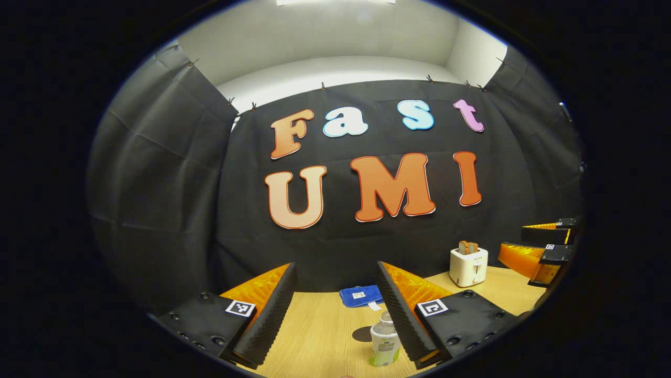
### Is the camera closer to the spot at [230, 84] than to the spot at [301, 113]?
No

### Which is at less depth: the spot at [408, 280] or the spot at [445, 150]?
spot at [408, 280]

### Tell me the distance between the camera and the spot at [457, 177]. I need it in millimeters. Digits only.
622

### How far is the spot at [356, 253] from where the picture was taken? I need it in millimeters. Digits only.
628

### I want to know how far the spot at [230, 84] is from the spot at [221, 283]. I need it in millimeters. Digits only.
1897

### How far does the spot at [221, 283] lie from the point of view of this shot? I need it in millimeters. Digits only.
556

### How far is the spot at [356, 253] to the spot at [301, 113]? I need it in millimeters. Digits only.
887

